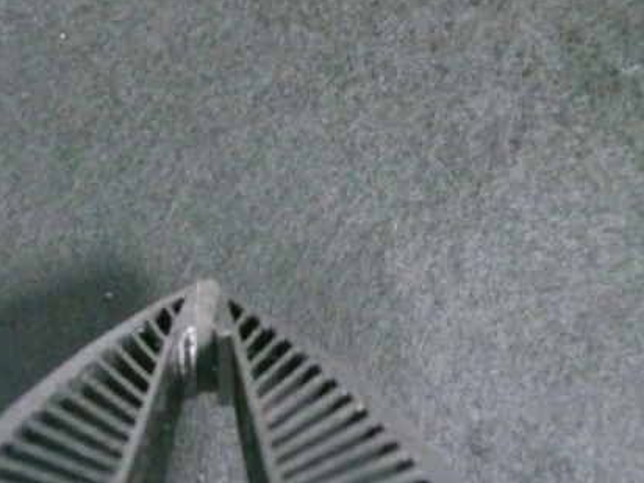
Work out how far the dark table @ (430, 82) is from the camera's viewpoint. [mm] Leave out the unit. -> 163
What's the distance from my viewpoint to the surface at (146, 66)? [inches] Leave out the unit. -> 6.6
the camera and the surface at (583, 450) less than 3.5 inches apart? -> Nope
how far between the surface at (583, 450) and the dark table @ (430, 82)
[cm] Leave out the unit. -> 8.4
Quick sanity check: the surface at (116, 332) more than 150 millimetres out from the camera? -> Nope
